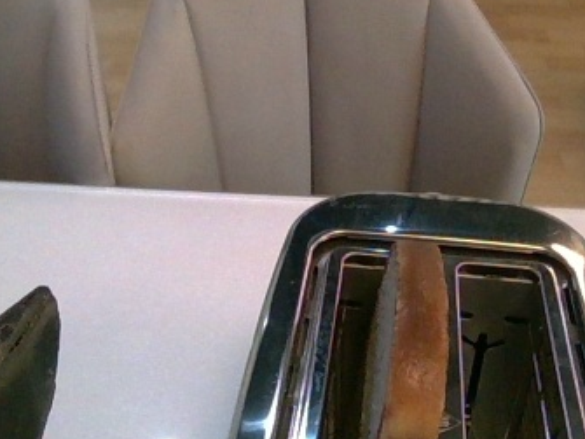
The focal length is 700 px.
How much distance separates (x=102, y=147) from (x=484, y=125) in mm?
441

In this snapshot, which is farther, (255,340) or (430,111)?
(430,111)

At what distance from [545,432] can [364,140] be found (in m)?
0.632

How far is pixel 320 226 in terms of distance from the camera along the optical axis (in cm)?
35.1

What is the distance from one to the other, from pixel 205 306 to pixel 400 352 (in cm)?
37.2

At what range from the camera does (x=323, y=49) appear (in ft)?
2.803

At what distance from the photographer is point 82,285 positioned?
61.0 centimetres

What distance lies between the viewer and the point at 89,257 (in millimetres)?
639

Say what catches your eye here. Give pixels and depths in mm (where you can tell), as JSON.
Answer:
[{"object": "toaster", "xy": [454, 404]}, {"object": "bread", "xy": [407, 389], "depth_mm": 226}]

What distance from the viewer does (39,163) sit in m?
0.819

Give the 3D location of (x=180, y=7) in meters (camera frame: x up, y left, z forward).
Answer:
(0.248, 0.132, 0.798)

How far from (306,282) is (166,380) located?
0.243 meters

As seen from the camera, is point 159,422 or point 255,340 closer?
point 255,340

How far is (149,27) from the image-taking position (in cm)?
80.2

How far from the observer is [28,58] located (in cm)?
78.5

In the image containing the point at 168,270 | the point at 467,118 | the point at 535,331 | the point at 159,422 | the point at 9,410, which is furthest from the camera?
the point at 467,118

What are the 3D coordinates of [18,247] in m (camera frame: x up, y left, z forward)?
(-0.026, 0.257, 0.652)

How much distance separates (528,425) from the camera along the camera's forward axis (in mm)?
338
